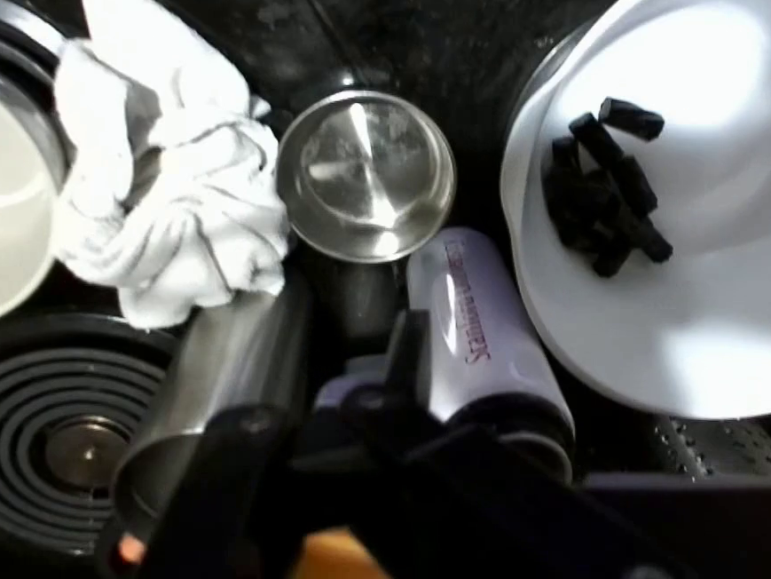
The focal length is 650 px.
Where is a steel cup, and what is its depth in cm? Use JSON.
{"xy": [367, 176], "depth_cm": 42.4}
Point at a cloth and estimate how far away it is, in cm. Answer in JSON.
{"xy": [176, 179], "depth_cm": 34.2}
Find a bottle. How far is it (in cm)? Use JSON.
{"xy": [486, 322], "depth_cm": 33.4}
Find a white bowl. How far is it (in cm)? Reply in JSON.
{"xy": [762, 206], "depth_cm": 45.4}
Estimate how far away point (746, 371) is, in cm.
39.8
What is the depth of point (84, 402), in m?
0.462
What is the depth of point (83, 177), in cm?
31.9
